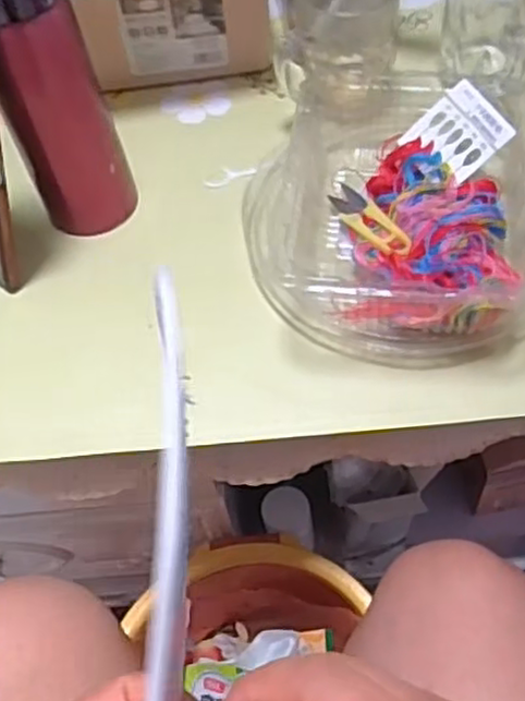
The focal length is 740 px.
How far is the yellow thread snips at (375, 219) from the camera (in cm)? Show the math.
Edge pixels: (334, 192), (405, 254)
True size ~ 6.6 cm
Apparent size = sqrt((405 - 334)**2 + (254 - 192)**2) = 94 px
Distance = focal length * true size / apparent size = 740 * 6.6 / 94 = 52.0 cm
